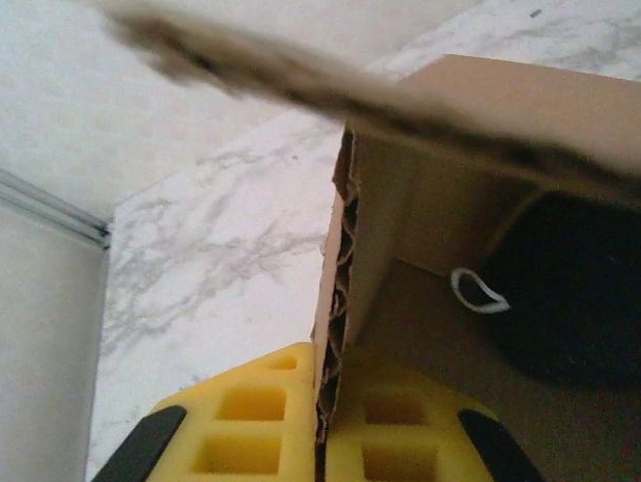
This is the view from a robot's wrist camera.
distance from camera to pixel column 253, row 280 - 0.461 metres
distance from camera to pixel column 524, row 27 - 0.431 metres
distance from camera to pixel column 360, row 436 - 0.058 metres
